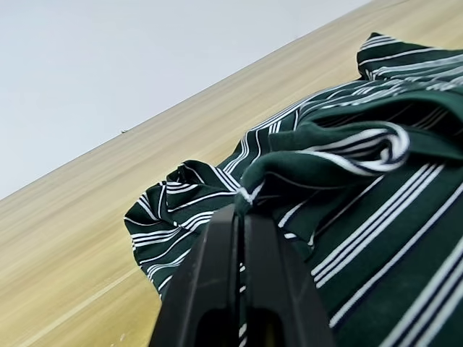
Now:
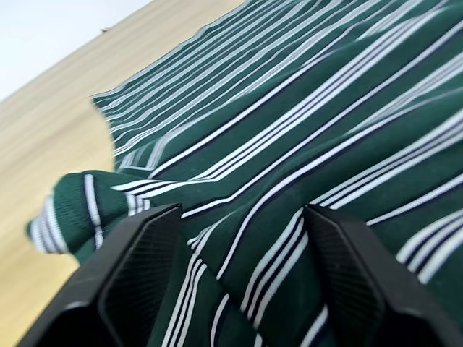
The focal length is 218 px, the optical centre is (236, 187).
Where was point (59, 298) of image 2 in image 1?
on the gripper
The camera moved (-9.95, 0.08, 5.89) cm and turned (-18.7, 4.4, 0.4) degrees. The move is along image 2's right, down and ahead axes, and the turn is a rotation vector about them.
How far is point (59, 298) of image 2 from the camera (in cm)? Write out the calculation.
Match in image 1: it moves with the camera, so can't triangulate
Estimated depth ≈ 5.2 cm
